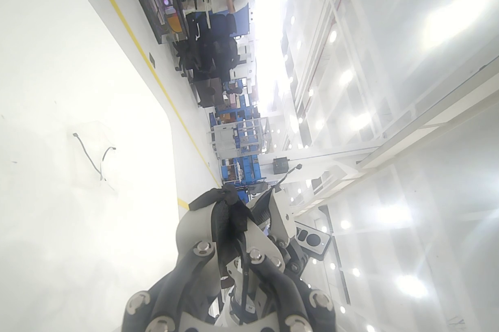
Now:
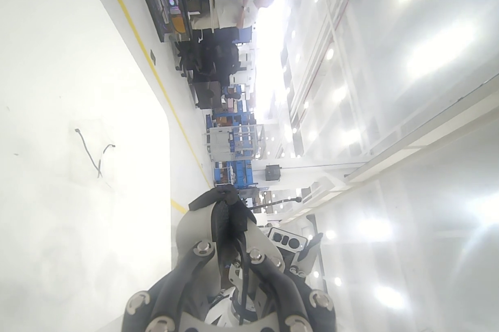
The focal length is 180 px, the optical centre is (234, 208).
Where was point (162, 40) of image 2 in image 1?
[159, 42]
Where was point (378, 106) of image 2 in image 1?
[389, 86]
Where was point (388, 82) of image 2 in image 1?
[398, 58]
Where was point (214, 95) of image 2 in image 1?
[215, 92]
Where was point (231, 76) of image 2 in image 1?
[231, 70]
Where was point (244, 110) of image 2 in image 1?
[247, 104]
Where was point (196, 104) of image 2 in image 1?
[198, 103]
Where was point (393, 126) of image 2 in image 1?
[407, 105]
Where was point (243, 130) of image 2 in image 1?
[247, 124]
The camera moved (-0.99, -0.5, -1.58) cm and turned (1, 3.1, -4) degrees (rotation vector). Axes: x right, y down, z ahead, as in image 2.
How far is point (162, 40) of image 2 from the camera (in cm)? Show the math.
In image 1: (159, 42)
Lens distortion: small
Without the rotation = (159, 42) rotated by (-1, -3.1, 4) degrees = (161, 39)
Parallax in x = 161 − 162 = -1 px, too small to triangulate
Depth by eye ≈ 243.3 cm
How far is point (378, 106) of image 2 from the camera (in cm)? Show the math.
In image 1: (389, 86)
Lens distortion: small
Without the rotation = (389, 86) rotated by (-1, -3.1, 4) degrees = (379, 106)
Parallax in x = 379 − 378 = 1 px, too small to triangulate
Depth by eye ≈ 436.4 cm
